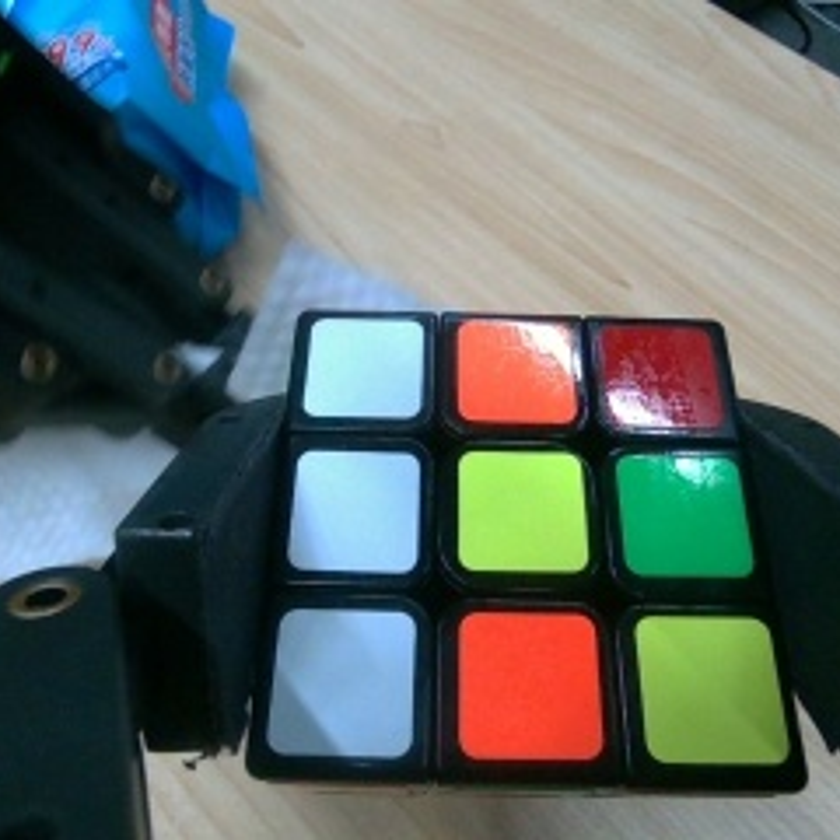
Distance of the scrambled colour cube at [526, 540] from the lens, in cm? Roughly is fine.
8 cm

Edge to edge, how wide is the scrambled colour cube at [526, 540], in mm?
49 mm

